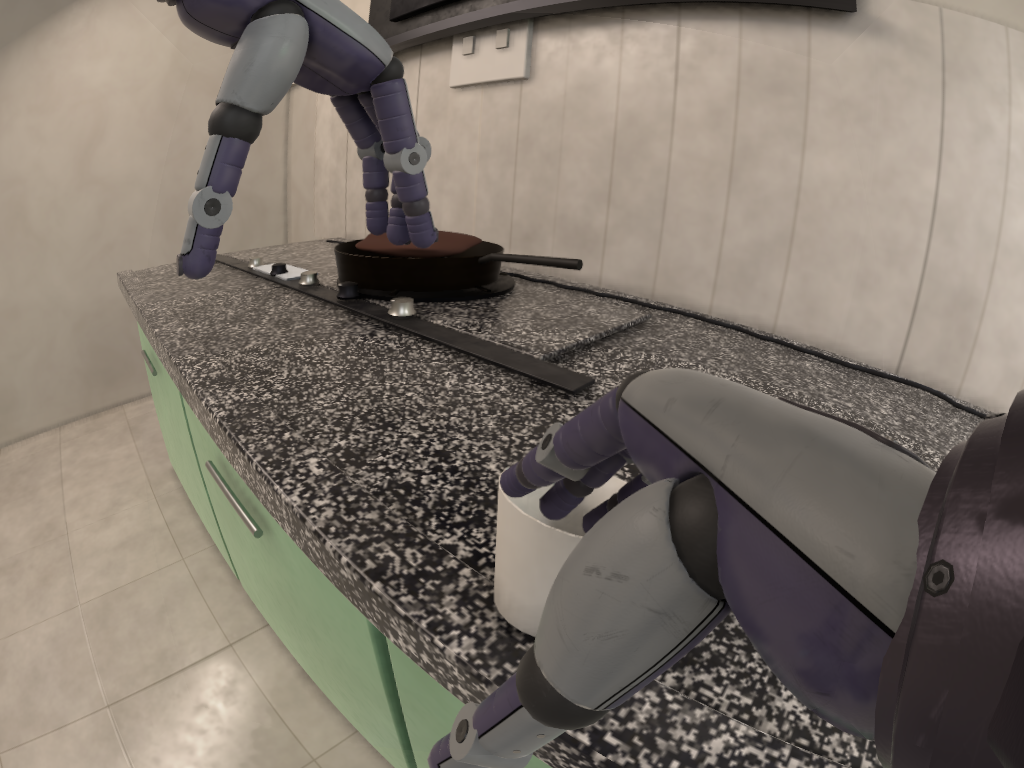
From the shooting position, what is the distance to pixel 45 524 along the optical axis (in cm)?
123.3

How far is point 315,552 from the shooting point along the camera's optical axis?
0.37 m

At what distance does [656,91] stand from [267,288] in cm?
119.9

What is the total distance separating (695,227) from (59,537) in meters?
2.54

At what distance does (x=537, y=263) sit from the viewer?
94.0 cm

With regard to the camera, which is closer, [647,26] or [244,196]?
[647,26]

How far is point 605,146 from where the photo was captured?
49.24 inches

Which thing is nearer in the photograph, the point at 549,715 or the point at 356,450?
the point at 549,715

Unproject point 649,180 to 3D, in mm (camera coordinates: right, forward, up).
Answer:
(385, 1202, 569)

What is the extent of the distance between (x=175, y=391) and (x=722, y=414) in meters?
1.32

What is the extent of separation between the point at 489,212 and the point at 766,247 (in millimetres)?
946

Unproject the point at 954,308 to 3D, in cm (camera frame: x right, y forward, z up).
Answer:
(105.0, 76.3, 17.9)

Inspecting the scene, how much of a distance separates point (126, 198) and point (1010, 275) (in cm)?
363.6

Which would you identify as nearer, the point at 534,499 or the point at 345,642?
the point at 534,499

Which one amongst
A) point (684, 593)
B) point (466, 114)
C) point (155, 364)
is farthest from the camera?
point (466, 114)

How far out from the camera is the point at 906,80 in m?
0.67

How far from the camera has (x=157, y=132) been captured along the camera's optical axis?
1880mm

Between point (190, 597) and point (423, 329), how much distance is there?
4.028ft

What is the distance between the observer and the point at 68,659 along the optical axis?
0.80 m

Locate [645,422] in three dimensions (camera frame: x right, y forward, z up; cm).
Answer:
(3.1, 10.7, -0.9)

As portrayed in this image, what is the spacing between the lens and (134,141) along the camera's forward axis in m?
1.79

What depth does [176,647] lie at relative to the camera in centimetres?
98.9

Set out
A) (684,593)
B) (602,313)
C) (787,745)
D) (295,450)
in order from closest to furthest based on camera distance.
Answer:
(684,593) → (787,745) → (295,450) → (602,313)
